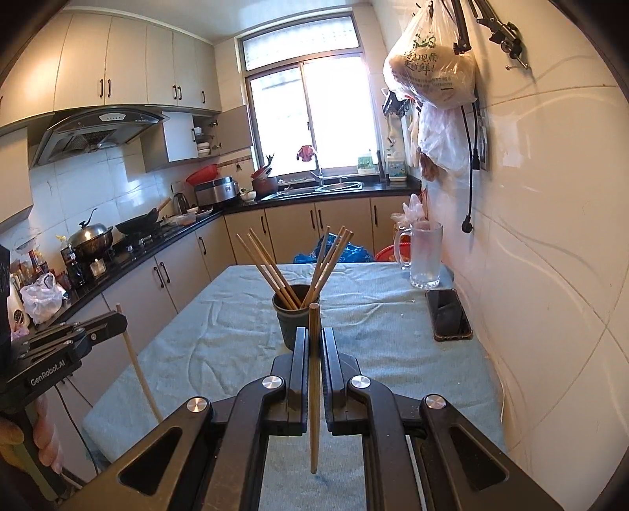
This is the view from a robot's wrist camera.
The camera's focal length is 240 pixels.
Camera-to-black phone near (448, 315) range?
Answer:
43.2 centimetres
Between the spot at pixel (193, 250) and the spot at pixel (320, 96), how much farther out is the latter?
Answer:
30.6 centimetres
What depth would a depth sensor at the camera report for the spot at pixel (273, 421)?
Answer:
6.5 centimetres
